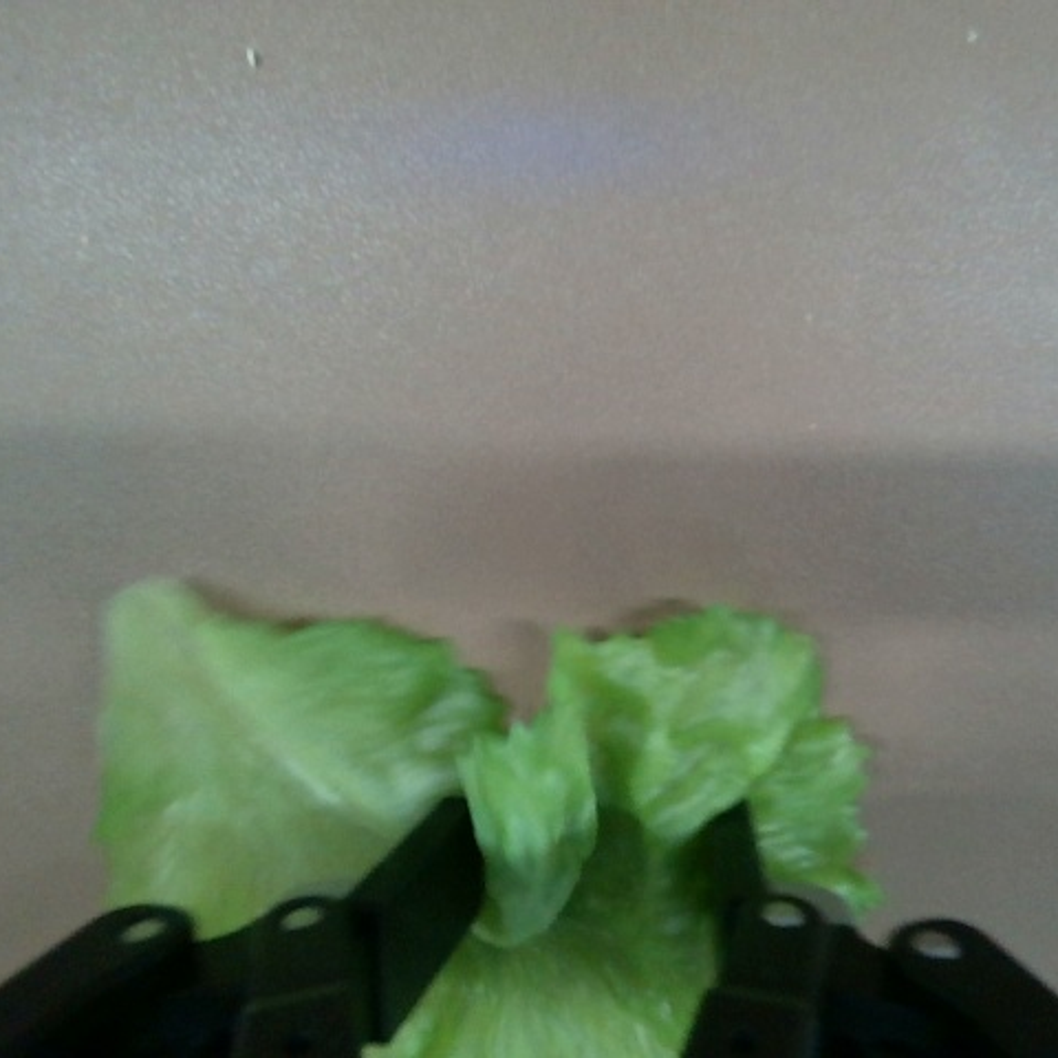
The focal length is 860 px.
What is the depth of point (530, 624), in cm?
15.0
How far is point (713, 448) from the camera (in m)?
0.146
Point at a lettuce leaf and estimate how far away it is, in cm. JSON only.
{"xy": [578, 836], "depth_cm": 13.7}
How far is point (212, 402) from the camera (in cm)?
14.0
